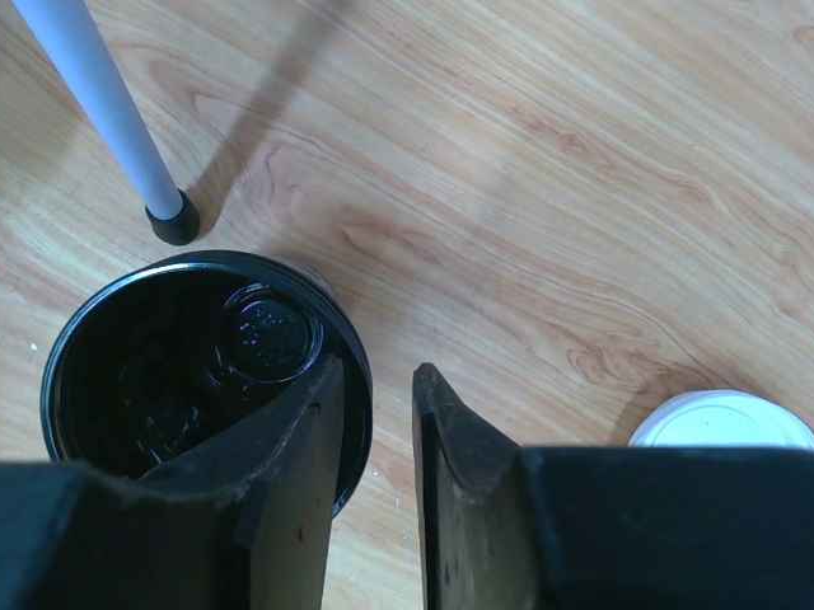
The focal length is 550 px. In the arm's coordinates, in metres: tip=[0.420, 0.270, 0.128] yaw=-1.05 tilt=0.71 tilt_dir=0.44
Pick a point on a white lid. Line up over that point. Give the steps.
White lid: pixel (719, 418)
Going straight down, the gripper lands at: (375, 367)
Offset right in the image: about 0.169 m
Offset up in the image: about -0.060 m
Image right, in the arm's axes = (cos(yaw), sin(yaw)) = (cos(-1.05), sin(-1.05)) = (0.498, -0.867)
Image up, in the arm's axes = (-sin(yaw), cos(yaw)) = (0.867, 0.498)
Move = offset right * image right + offset up * image up = 0.169 * (0.498, -0.867) + (-0.060) * (0.867, 0.498) = (0.032, -0.176) m
Goal = tip + move = (0.420, 0.270) + (0.032, -0.176) = (0.452, 0.094) m
Length of the move = sqrt(0.032^2 + (-0.176)^2) = 0.179 m
Already lined up (within 0.02 m)? 0.179 >= 0.02, so no
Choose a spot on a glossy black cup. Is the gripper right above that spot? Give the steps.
Glossy black cup: pixel (187, 343)
Going straight down, the gripper lands at: (375, 367)
Offset right in the image: about -0.066 m
Offset up in the image: about -0.004 m
Image right, in the arm's axes = (cos(yaw), sin(yaw)) = (cos(-1.05), sin(-1.05)) = (0.498, -0.867)
Image up, in the arm's axes = (-sin(yaw), cos(yaw)) = (0.867, 0.498)
Move = offset right * image right + offset up * image up = -0.066 * (0.498, -0.867) + (-0.004) * (0.867, 0.498) = (-0.036, 0.055) m
Goal = tip + move = (0.420, 0.270) + (-0.036, 0.055) = (0.384, 0.325) m
Length of the move = sqrt((-0.036)^2 + 0.055^2) = 0.066 m
Lined up (within 0.02 m)? 0.066 >= 0.02, so no
